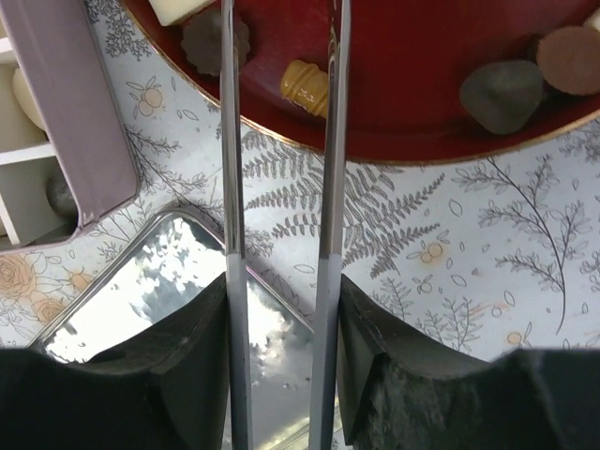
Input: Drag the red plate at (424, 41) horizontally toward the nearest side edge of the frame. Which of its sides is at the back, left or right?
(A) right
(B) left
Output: B
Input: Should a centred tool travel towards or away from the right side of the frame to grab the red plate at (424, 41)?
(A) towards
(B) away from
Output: A
